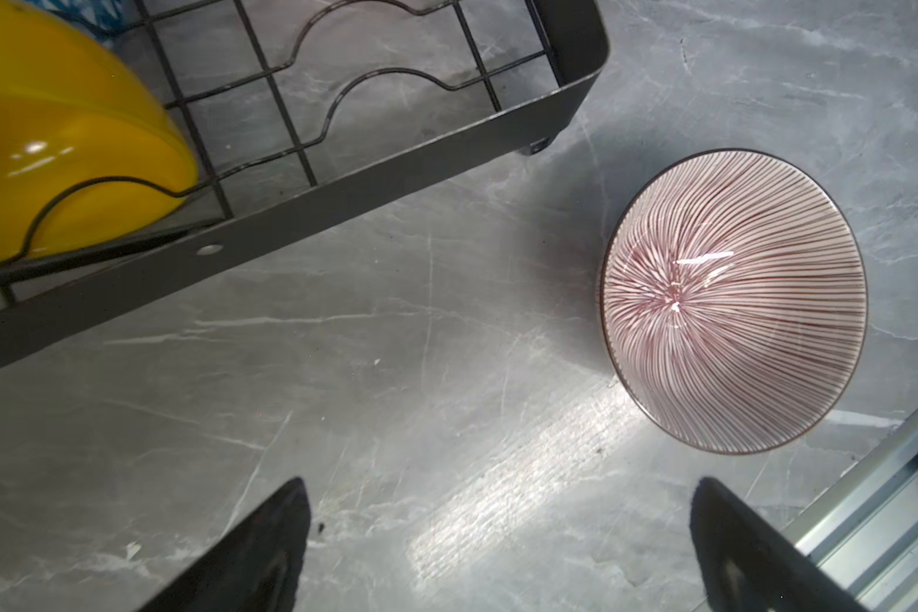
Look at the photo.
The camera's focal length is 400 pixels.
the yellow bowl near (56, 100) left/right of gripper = left
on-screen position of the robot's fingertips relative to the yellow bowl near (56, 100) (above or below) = below
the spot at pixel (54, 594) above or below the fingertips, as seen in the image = below
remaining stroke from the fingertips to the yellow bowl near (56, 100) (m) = 0.05
